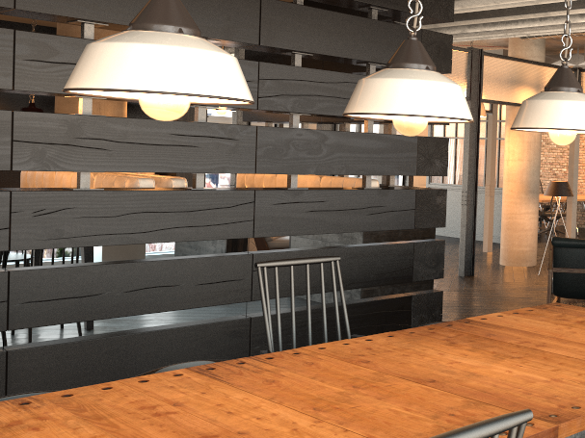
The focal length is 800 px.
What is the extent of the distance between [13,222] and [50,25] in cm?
623

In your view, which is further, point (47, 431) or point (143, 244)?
point (143, 244)

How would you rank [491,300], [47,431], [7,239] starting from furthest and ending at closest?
[491,300]
[7,239]
[47,431]

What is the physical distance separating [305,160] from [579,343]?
294 cm

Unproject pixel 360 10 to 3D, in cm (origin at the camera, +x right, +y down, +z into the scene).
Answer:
(44, -147, 589)

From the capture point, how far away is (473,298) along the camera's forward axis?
8.18 meters

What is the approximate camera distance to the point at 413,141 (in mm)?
5888

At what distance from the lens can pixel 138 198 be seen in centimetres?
497

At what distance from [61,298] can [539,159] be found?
7.08m

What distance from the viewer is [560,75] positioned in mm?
2633

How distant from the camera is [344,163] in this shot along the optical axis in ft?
18.4

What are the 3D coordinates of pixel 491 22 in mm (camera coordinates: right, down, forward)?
(1774, -1896, 7632)

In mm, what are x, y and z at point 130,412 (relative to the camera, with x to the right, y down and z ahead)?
(-361, 475, 2319)

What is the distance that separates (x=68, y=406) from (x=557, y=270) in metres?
4.98

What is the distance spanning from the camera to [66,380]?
488 centimetres

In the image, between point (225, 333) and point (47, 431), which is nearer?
point (47, 431)

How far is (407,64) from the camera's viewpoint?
2.26 metres

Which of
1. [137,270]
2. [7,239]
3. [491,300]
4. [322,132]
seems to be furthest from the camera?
[491,300]

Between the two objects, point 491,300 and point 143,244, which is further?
point 491,300

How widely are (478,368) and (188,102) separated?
119 cm

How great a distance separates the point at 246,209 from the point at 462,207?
4.88m

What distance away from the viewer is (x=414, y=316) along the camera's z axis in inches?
237

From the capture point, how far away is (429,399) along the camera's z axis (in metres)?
2.25
